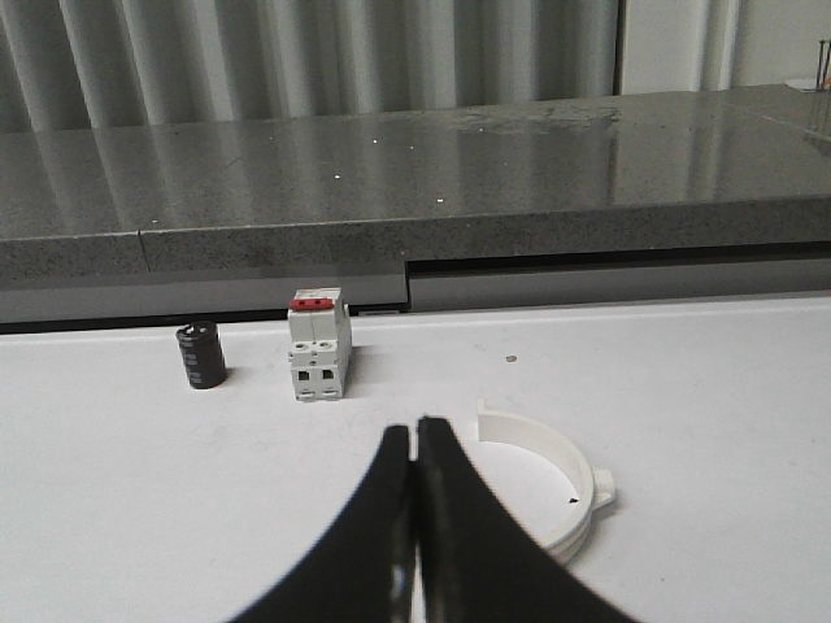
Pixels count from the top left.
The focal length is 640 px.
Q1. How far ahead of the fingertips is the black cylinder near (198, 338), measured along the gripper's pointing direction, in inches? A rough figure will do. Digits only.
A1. 14

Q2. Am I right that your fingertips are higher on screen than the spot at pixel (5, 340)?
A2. no

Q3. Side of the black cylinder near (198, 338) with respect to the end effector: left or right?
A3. left

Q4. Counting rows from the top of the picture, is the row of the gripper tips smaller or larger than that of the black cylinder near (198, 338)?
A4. larger

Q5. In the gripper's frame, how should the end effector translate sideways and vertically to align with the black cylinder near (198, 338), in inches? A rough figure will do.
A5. 7 to the left, 5 down

